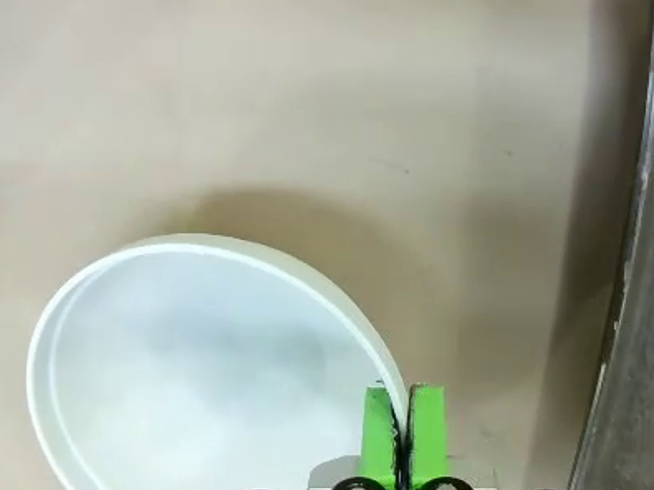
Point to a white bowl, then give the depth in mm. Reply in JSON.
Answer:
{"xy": [192, 383], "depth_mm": 185}

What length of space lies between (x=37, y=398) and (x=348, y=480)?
114 millimetres

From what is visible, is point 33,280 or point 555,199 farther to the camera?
point 33,280

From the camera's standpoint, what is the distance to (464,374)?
18.8 cm

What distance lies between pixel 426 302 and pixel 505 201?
0.130 feet

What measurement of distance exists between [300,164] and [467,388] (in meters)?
0.090

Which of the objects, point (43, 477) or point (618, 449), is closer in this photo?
point (618, 449)

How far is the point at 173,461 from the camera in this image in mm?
190

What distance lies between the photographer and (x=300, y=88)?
6.53 inches

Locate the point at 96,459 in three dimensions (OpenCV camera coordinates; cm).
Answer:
(-7.8, 7.0, 18.3)

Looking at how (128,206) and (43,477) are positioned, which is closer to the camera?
(128,206)

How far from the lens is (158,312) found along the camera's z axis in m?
0.174

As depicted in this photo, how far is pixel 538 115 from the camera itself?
158 millimetres

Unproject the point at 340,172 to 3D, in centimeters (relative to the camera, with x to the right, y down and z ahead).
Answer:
(0.4, -2.1, 17.2)

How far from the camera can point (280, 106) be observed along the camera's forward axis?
0.168m

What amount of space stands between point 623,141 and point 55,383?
0.185m

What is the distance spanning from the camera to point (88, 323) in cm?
17.0

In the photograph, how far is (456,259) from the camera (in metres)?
0.175
